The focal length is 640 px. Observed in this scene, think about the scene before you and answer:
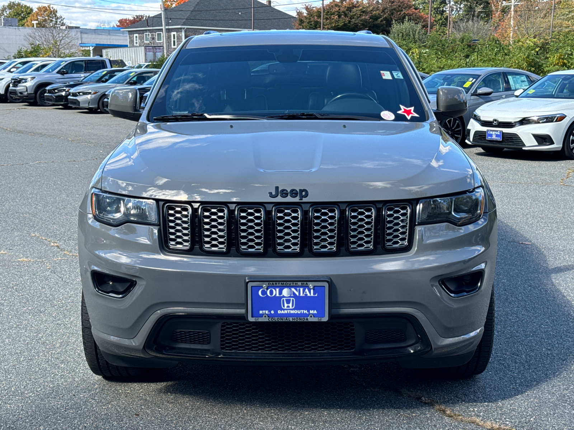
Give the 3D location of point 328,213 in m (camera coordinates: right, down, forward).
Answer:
(0.17, -0.01, 2.60)

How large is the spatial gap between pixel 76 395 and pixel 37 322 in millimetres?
1076

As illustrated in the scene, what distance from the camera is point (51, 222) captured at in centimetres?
646

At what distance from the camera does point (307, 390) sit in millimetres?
3100

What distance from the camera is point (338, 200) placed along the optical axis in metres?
2.57

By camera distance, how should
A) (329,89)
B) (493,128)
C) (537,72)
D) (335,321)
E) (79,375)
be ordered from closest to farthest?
(335,321) < (79,375) < (329,89) < (493,128) < (537,72)

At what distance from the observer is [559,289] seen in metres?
4.53

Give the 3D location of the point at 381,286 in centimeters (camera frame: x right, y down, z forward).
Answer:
(37, 28, 253)

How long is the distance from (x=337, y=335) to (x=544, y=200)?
588 centimetres

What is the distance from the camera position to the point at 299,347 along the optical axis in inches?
104

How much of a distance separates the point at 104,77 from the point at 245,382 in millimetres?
21655

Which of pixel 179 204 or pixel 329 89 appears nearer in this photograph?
pixel 179 204

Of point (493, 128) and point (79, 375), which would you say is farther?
point (493, 128)

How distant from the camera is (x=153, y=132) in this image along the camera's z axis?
11.1 ft

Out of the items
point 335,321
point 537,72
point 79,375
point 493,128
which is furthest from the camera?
point 537,72

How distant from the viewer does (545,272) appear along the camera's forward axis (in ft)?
16.1

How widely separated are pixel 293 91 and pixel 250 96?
0.90 feet

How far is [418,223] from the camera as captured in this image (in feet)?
8.63

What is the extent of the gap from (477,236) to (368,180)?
1.75 feet

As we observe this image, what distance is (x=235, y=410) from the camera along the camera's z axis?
2.91 m

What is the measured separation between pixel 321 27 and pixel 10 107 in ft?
130

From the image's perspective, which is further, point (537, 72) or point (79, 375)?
point (537, 72)

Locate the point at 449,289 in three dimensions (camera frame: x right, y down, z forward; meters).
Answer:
(0.67, 0.31, 2.64)
